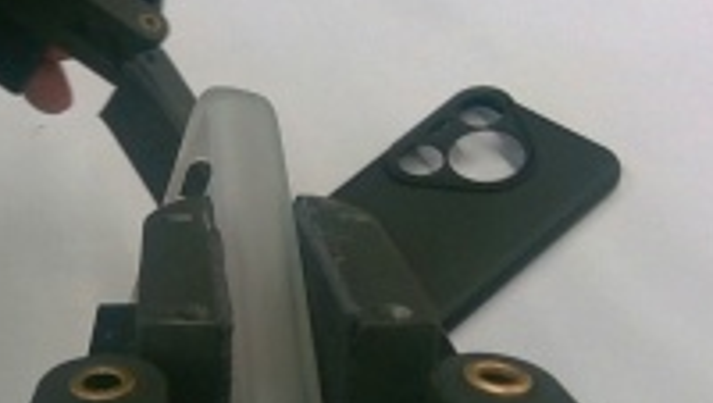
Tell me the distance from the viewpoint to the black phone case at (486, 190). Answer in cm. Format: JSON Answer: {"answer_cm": 31.5}
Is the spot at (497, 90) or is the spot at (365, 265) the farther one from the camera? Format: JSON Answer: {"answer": "spot at (497, 90)"}
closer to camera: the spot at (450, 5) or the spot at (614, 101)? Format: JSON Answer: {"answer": "spot at (614, 101)"}
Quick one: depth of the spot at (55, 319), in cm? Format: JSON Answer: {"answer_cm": 30.5}
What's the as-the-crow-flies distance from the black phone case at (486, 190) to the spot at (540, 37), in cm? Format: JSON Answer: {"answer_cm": 11.0}
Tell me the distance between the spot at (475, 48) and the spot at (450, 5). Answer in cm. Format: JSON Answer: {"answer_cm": 3.6}
